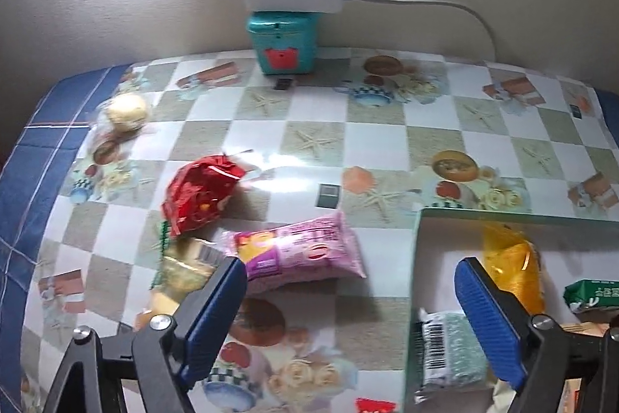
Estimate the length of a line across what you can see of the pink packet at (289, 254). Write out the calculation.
True size ≈ 4.3 cm
Endpoints: (284, 225), (295, 281)
Apparent size = √((295 − 284)² + (281 − 225)²) = 57 px
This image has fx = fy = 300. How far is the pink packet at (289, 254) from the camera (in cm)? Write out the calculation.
Depth = focal length × true size / apparent size = 300 × 4.3 / 57 = 22.6 cm
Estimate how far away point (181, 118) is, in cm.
32.9
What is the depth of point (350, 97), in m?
0.350
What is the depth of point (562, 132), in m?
0.333
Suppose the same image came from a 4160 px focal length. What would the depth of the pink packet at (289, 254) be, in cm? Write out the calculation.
Depth = focal length × true size / apparent size = 4160 × 4.3 / 57 = 313.8 cm
